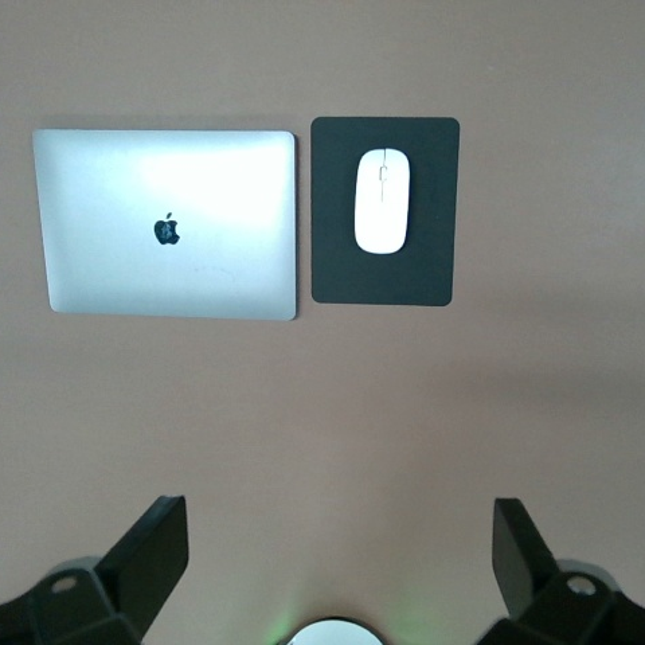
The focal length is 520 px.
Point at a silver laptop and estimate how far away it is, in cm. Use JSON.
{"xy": [169, 222], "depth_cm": 59.9}
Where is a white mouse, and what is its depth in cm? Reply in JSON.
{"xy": [384, 168], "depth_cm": 56.5}
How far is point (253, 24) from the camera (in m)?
0.557
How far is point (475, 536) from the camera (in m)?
0.669
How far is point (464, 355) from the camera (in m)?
0.620
